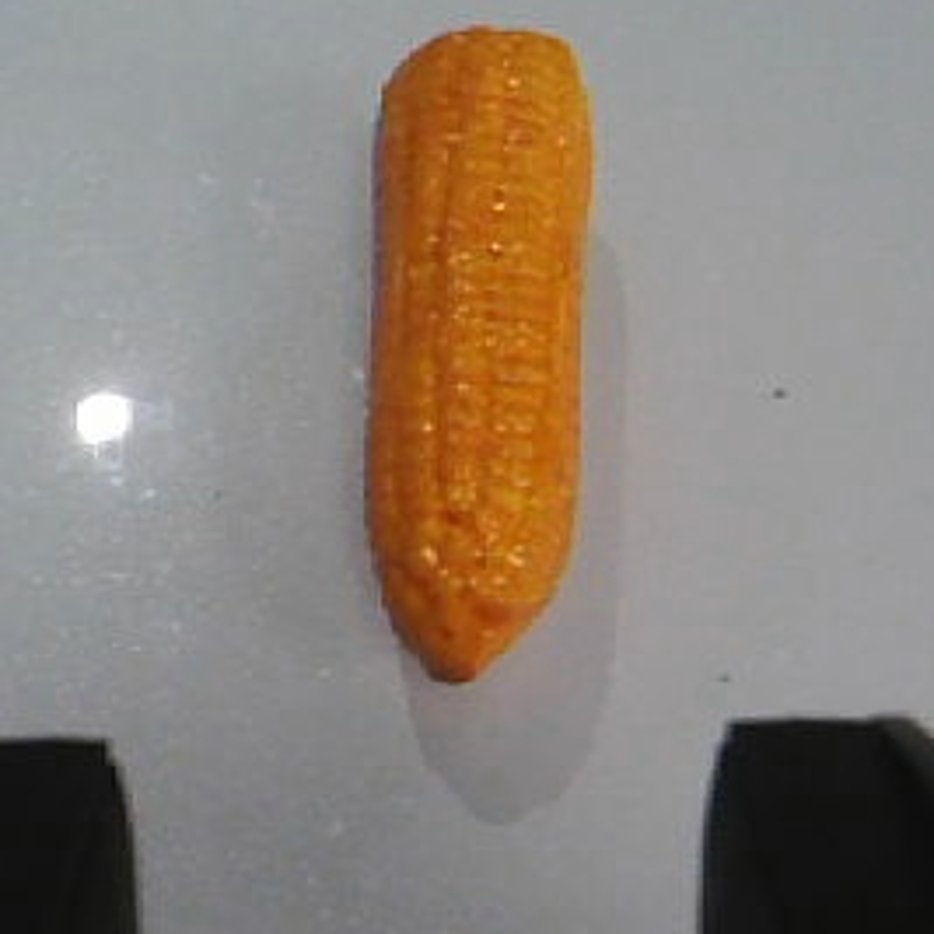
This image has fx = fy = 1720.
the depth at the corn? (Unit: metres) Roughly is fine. 0.33 m
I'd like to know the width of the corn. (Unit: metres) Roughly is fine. 0.04 m
